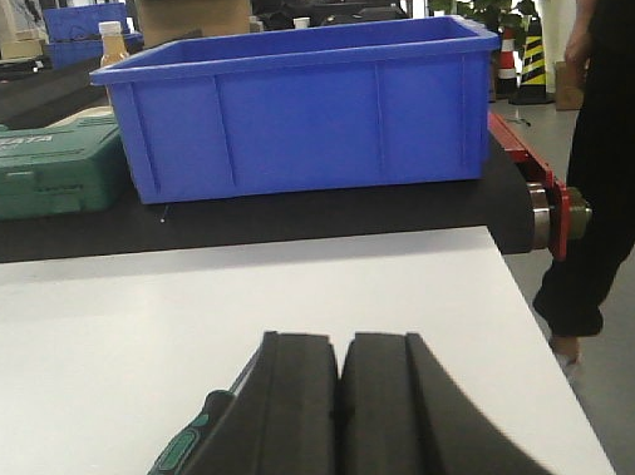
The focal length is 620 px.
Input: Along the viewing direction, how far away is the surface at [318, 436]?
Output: Close to 3.5 inches.
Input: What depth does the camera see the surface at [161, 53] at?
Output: Somewhere near 36.7 inches.
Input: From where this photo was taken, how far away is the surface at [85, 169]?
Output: The camera is 31.0 inches from the surface at [85, 169].
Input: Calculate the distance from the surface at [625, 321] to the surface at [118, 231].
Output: roughly 60.8 inches
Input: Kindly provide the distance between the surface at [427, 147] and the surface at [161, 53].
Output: Close to 17.4 inches.
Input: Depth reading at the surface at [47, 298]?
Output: The depth is 27.0 inches.
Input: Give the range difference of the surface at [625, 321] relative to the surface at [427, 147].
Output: 41.6 inches, approximately.
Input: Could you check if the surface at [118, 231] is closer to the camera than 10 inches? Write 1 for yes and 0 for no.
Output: 0
